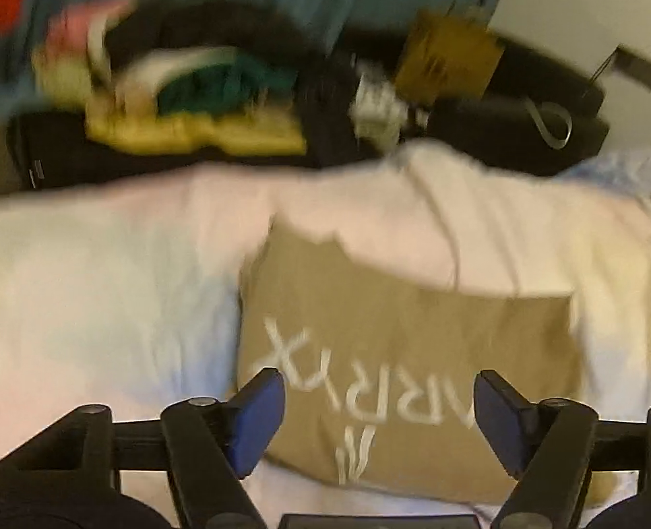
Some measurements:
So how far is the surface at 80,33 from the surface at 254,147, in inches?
19.4 in.

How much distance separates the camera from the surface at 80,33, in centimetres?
92.7 cm.

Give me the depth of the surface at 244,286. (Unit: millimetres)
396 mm.

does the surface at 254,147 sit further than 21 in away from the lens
Yes.

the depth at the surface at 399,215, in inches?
20.6 in.

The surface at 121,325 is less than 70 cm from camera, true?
Yes.

